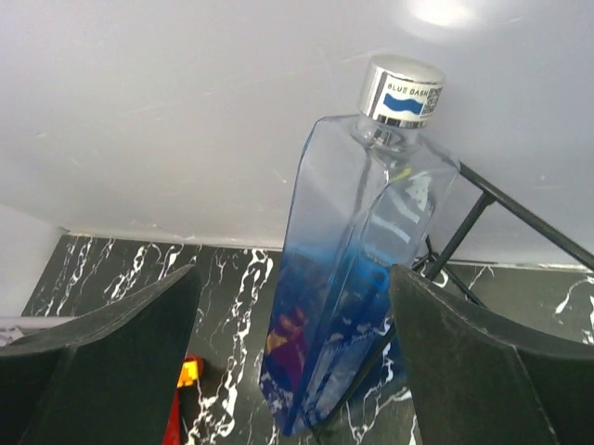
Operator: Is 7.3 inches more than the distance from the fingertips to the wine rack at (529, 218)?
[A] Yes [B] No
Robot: [A]
